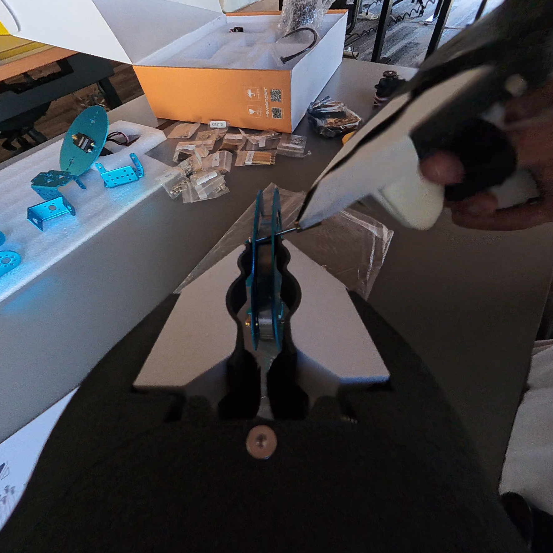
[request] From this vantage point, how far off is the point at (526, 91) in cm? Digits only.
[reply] 10
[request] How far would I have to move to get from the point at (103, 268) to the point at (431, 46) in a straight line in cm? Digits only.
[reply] 276
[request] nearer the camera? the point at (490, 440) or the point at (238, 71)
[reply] point at (490, 440)
